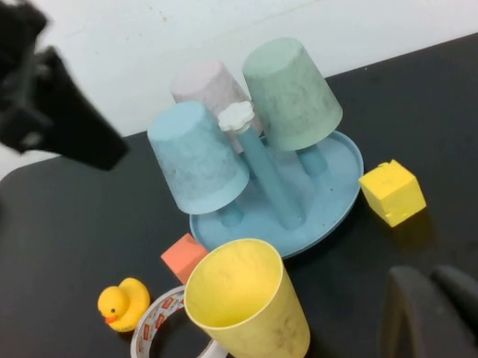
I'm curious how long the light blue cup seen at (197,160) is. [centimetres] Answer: Approximately 9.8 cm.
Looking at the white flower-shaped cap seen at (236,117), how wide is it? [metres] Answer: Approximately 0.029 m.
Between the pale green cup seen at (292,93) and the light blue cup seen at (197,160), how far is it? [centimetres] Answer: Approximately 9.8 cm.
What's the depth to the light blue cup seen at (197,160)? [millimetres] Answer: Approximately 461 mm.
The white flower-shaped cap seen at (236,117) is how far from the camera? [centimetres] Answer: Approximately 43.7 cm.
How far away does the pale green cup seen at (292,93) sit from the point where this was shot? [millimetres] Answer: Approximately 469 mm.
